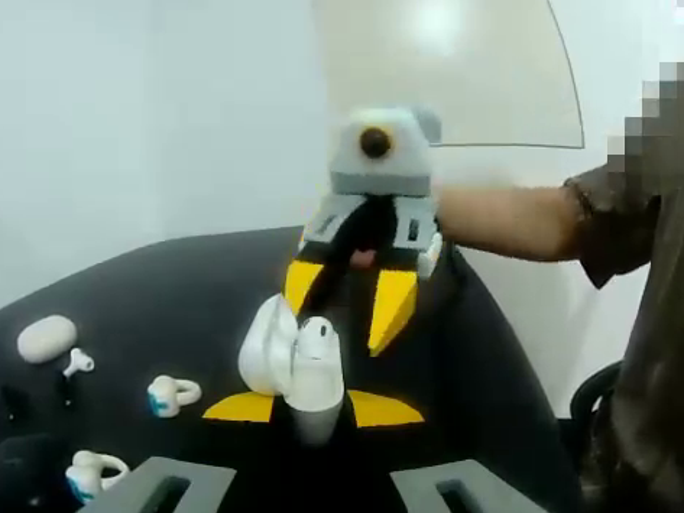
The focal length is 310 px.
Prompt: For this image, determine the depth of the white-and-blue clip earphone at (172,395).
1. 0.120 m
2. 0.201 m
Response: 1. 0.120 m

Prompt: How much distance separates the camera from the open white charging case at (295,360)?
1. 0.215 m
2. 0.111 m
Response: 2. 0.111 m

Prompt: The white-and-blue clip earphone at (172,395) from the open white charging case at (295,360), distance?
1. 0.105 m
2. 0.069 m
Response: 2. 0.069 m

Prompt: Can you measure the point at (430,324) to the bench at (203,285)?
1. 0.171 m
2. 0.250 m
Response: 2. 0.250 m

